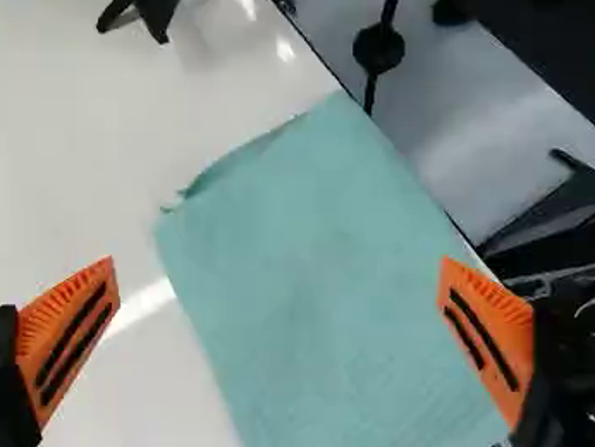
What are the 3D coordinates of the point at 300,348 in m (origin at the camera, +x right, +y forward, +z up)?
(0.001, 0.284, -0.081)

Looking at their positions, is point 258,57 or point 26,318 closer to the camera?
point 26,318

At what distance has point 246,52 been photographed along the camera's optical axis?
35.0 centimetres

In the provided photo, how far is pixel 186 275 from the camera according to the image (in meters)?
0.30

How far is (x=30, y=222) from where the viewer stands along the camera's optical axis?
31.7 centimetres

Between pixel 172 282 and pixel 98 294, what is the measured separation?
0.13m

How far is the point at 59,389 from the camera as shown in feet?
0.46

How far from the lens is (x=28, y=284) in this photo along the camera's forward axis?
0.31 m

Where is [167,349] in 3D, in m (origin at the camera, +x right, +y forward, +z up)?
(-0.091, 0.295, -0.087)

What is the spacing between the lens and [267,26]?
0.36 metres

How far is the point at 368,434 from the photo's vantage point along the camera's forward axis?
272 mm

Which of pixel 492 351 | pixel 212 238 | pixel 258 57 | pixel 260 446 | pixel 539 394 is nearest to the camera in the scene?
pixel 539 394

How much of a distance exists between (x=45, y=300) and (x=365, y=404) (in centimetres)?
20.6

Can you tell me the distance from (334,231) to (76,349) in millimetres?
189

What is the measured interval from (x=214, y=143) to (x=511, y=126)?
1.09 meters

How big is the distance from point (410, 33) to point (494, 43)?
249 mm

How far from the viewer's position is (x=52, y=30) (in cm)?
35.8

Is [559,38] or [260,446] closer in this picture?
[260,446]

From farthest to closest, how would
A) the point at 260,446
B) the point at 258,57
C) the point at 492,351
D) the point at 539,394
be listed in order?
the point at 258,57
the point at 260,446
the point at 492,351
the point at 539,394

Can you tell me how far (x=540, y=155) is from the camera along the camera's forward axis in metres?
1.15

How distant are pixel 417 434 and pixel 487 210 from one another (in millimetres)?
960

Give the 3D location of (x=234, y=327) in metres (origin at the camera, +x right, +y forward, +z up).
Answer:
(-0.043, 0.289, -0.070)

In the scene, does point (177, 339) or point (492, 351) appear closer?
point (492, 351)
